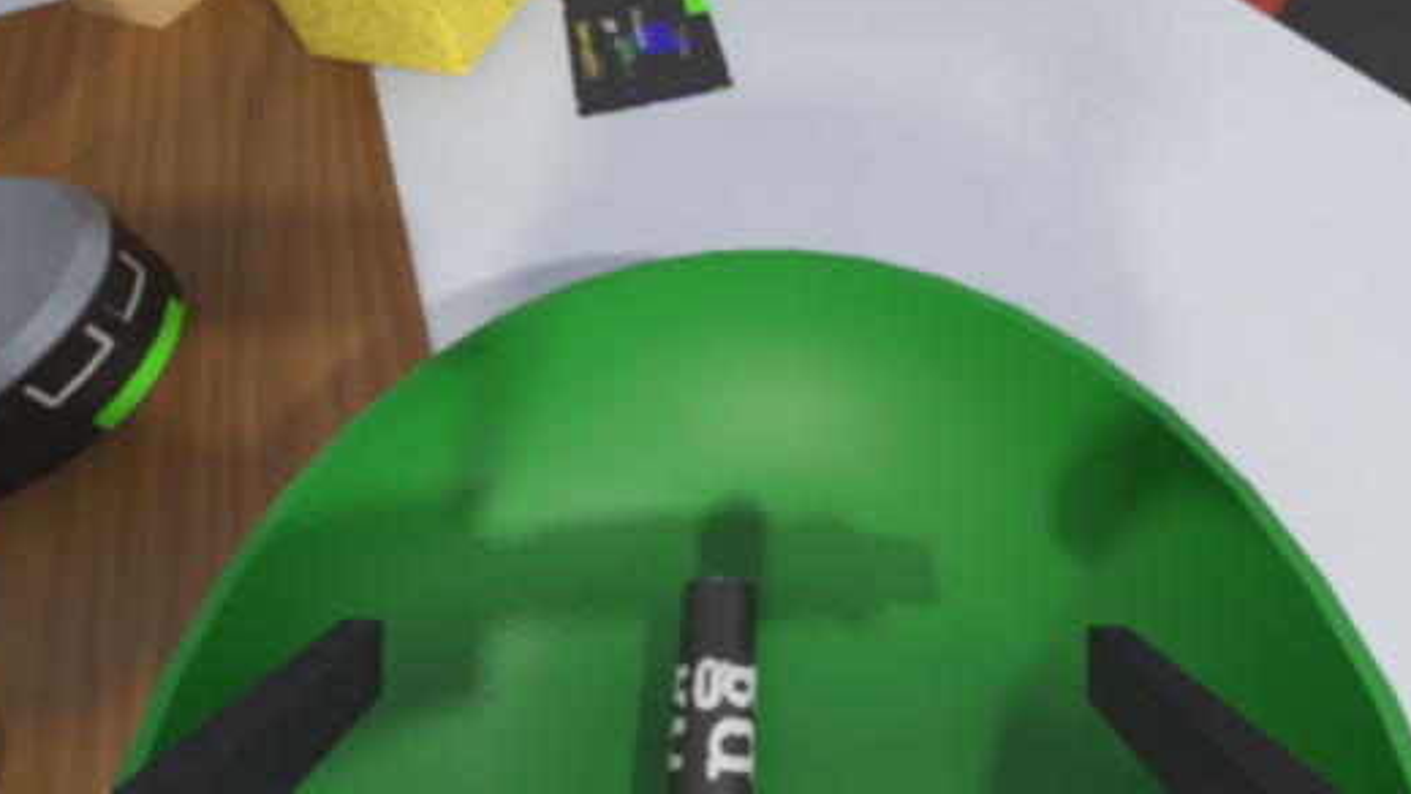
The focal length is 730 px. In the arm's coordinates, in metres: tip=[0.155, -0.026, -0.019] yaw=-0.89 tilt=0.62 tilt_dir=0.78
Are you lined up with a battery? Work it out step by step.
Battery: pixel (716, 689)
Where the gripper would land, going straight down: (746, 685)
Offset right in the picture ~ -0.005 m
Offset up in the picture ~ -0.001 m
Picture right, in the arm's axes = (cos(yaw), sin(yaw)) = (cos(-0.89), sin(-0.89)) = (0.629, -0.777)
Picture up, in the arm's axes = (-sin(yaw), cos(yaw)) = (0.777, 0.629)
Move = offset right * picture right + offset up * picture up = -0.005 * (0.629, -0.777) + (-0.001) * (0.777, 0.629) = (-0.004, 0.003) m
New position = tip + move = (0.155, -0.026) + (-0.004, 0.003) = (0.151, -0.023) m
Length of the move = sqrt((-0.004)**2 + 0.003**2) = 0.005 m
Lined up (within 0.02 m)? 0.005 < 0.02, so yes
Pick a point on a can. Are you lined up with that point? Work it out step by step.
Can: pixel (6, 341)
Where the gripper would land, going straight down: (746, 685)
Offset right in the picture ~ -0.159 m
Offset up in the picture ~ 0.064 m
Picture right, in the arm's axes = (cos(yaw), sin(yaw)) = (cos(-0.89), sin(-0.89)) = (0.629, -0.777)
Picture up, in the arm's axes = (-sin(yaw), cos(yaw)) = (0.777, 0.629)
Move = offset right * picture right + offset up * picture up = -0.159 * (0.629, -0.777) + 0.064 * (0.777, 0.629) = (-0.050, 0.164) m
New position = tip + move = (0.155, -0.026) + (-0.050, 0.164) = (0.105, 0.138) m
Length of the move = sqrt((-0.050)**2 + 0.164**2) = 0.171 m
Lined up (within 0.02 m)? 0.171 >= 0.02, so no
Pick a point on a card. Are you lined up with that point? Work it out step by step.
Card: pixel (640, 39)
Where the gripper would land, going straight down: (746, 685)
Offset right in the picture ~ -0.039 m
Offset up in the picture ~ 0.212 m
Picture right, in the arm's axes = (cos(yaw), sin(yaw)) = (cos(-0.89), sin(-0.89)) = (0.629, -0.777)
Picture up, in the arm's axes = (-sin(yaw), cos(yaw)) = (0.777, 0.629)
Move = offset right * picture right + offset up * picture up = -0.039 * (0.629, -0.777) + 0.212 * (0.777, 0.629) = (0.140, 0.164) m
New position = tip + move = (0.155, -0.026) + (0.140, 0.164) = (0.295, 0.138) m
Length of the move = sqrt(0.140**2 + 0.164**2) = 0.216 m
Lined up (within 0.02 m)? 0.216 >= 0.02, so no
